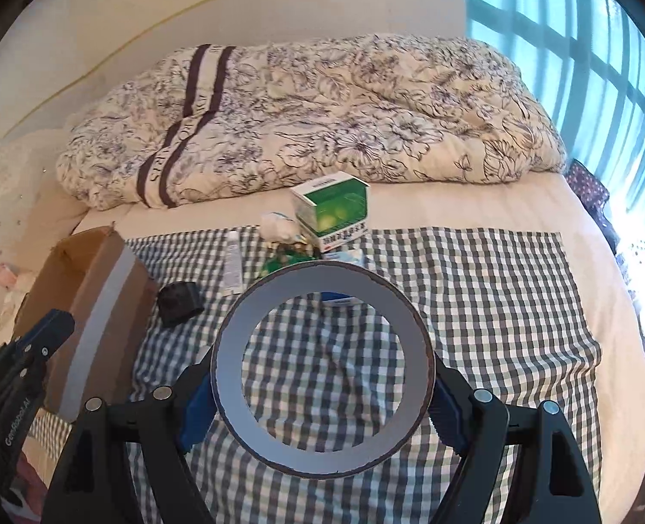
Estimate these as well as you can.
[request] Check whether the camera can see a checked cloth. Reply YES or NO.
[reply] YES
[request] If I'm looking through this camera, how far away is the point at 452,66?
[reply] around 46.1 cm
